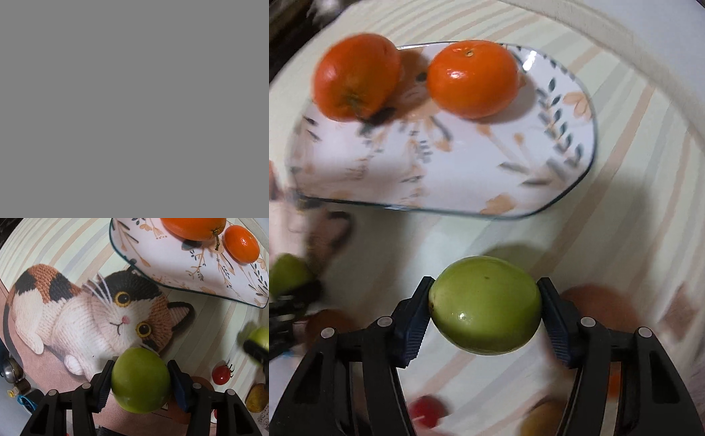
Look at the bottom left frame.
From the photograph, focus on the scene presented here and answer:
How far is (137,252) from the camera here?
108 mm

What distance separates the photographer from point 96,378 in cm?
8.4

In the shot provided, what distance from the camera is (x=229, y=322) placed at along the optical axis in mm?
128

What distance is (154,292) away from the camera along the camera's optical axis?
0.406 feet

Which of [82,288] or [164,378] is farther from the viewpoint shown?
[82,288]

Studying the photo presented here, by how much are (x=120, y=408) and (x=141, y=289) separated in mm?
144

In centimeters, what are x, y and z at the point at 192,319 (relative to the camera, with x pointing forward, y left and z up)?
(12.7, -6.6, 0.9)

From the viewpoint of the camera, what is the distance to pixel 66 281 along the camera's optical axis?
0.120m

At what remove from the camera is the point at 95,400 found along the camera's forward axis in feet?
0.210

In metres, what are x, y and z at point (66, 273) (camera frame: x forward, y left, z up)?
(0.120, 0.083, 0.065)

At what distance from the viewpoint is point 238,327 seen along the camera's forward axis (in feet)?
0.424

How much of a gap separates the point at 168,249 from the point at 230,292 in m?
0.091

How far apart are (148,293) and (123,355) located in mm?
69

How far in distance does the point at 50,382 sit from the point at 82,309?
0.111 meters

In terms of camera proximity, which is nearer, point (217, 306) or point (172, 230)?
point (172, 230)

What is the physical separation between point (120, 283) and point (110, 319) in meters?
0.041

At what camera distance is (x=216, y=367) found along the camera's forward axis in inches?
5.10

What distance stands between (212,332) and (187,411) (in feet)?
0.351

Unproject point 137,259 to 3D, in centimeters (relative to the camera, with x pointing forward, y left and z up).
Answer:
(10.2, -0.2, 6.5)

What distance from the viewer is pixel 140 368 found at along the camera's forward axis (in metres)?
0.083

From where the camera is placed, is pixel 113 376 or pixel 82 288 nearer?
pixel 113 376
